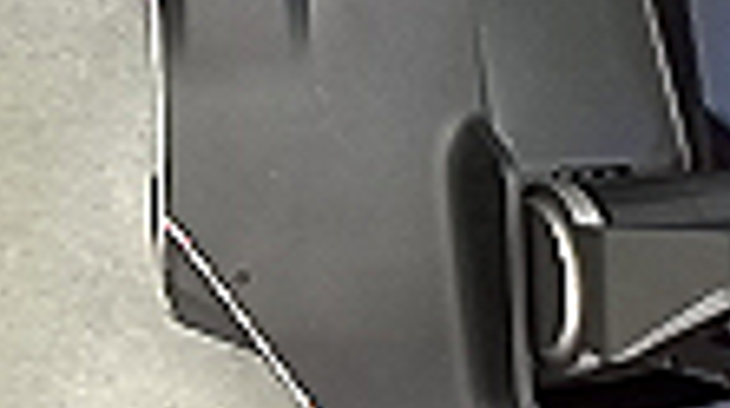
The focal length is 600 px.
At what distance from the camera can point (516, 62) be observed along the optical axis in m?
0.479

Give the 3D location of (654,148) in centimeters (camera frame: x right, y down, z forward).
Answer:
(24.6, -4.8, 48.8)

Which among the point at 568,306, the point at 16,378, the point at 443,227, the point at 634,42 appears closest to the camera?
the point at 568,306

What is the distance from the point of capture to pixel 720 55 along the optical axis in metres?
0.476

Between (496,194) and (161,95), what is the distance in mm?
231

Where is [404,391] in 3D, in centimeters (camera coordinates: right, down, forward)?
(2.7, 12.4, 39.6)

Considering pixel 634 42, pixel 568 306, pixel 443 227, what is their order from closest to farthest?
pixel 568 306 → pixel 443 227 → pixel 634 42

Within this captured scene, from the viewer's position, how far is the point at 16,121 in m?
0.673

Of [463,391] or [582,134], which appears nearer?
[463,391]

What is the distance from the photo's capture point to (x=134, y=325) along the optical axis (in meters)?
0.696

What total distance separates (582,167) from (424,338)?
195 millimetres

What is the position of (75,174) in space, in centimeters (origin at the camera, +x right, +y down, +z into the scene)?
(-31.5, -3.3, 68.3)

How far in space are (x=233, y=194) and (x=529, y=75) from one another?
0.831ft

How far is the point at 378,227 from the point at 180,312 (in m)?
0.155

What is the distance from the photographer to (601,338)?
329mm

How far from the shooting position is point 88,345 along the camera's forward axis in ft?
2.267

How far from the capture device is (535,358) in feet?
1.260

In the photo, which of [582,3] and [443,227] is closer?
[443,227]

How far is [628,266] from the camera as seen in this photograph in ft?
1.035

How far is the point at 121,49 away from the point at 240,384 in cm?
40.4

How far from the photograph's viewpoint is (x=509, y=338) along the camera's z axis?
39.1 cm

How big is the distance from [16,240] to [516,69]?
556 mm

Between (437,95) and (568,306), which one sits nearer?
(568,306)
